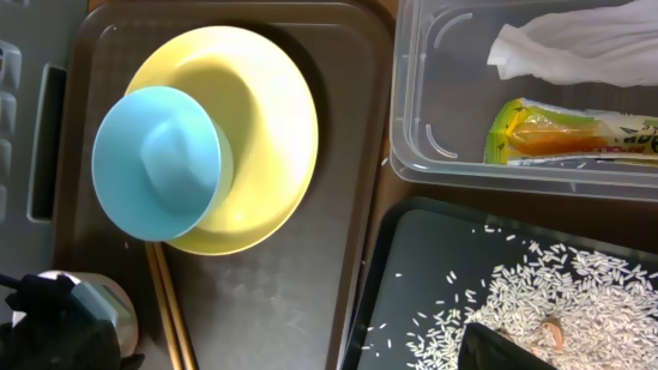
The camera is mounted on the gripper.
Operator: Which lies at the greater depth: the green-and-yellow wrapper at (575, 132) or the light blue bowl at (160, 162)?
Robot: the light blue bowl
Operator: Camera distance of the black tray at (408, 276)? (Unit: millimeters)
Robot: ~291 mm
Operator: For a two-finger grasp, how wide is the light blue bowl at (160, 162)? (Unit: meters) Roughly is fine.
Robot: ~0.11 m
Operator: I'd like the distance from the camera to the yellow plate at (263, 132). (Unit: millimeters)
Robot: ~319 mm
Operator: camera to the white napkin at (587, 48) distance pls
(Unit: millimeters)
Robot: ~234 mm
